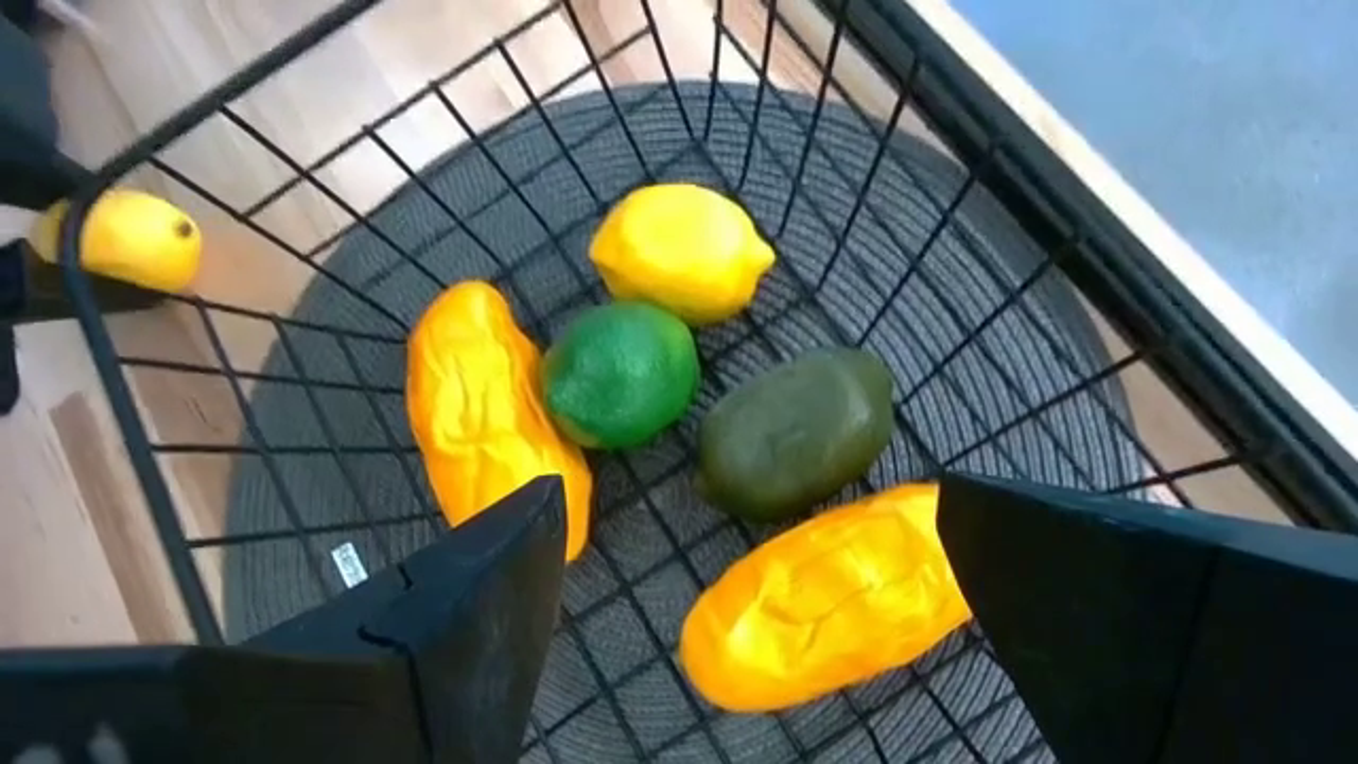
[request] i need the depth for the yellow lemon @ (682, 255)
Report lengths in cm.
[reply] roughly 24.8 cm
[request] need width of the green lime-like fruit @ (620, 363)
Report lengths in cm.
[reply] roughly 5.5 cm
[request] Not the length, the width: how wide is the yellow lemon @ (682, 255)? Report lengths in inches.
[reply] roughly 2.5 in
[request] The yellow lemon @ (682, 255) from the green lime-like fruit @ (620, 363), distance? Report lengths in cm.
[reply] roughly 4.5 cm
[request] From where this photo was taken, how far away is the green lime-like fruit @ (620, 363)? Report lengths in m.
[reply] roughly 0.241 m
